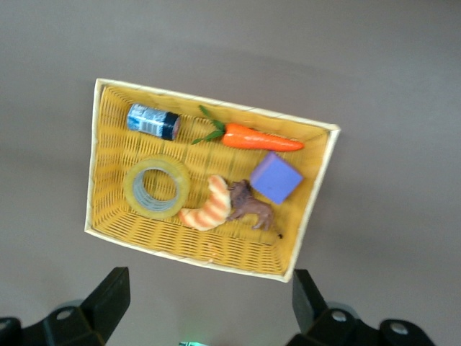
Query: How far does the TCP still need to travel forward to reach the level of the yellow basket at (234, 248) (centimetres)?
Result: The yellow basket at (234, 248) is 36.4 cm ahead.
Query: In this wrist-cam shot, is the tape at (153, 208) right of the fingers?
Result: no
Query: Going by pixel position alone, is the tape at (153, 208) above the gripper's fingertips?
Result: Yes.
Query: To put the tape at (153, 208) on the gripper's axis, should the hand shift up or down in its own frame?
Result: In the end effector's frame, the vertical direction toward the tape at (153, 208) is down.
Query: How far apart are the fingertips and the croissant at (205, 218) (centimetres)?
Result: It measures 35.4 cm.
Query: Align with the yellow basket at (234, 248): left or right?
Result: Right.
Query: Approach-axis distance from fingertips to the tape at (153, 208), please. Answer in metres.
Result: About 0.341 m, forward only.
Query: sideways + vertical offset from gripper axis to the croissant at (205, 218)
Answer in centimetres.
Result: Move the gripper 3.5 cm left and 6.2 cm down.
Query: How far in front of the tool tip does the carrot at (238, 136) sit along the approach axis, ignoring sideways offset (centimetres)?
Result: I'd say 32.0 cm.
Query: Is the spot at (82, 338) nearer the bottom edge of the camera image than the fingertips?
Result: Yes.
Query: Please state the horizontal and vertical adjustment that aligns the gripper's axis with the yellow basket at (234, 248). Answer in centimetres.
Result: It's 1.8 cm right and 12.7 cm down.
